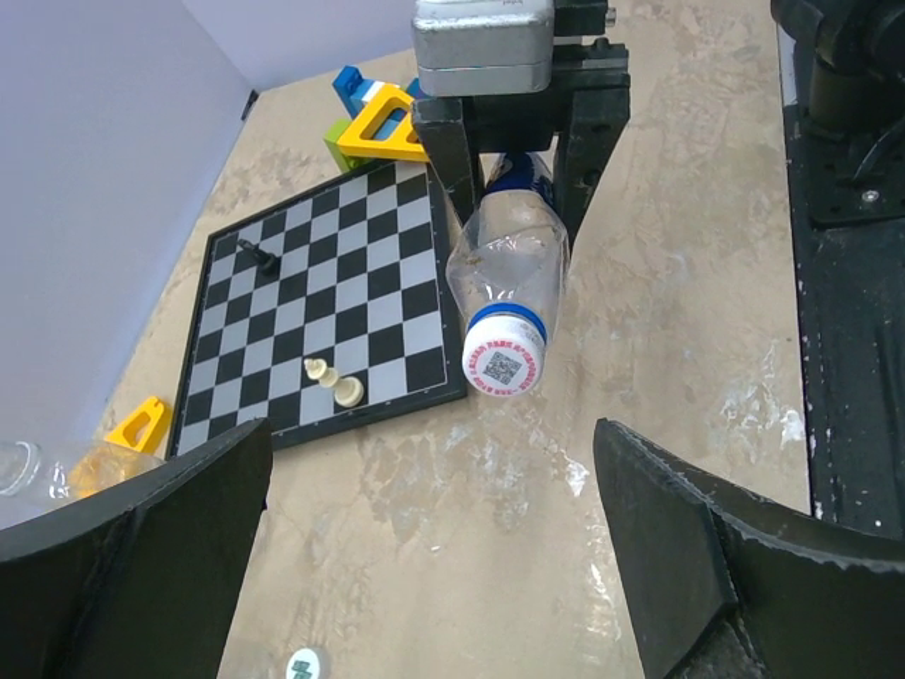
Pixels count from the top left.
- Is the chessboard at (357, 297) positioned on the right or on the left of the blue label at (516, 170), as seen in the image?
= left
- If the gripper stays put, does the cap at (504, 352) need to shift left to align with it? Return a boolean.
= true
- Left or right in the image: which way should the bottle at (506, 265) be moved to line up with the gripper?
= left
- Would getting the chessboard at (357, 297) to the blue label at (516, 170) involve moving it closer to the camera or farther from the camera?
= closer
- Relative to where the cap at (504, 352) is, is the chessboard at (357, 297) farther from the lens or closer to it?
= farther
- Tell me if the chessboard at (357, 297) is up or down from the blue label at (516, 170) in this photo.
= down
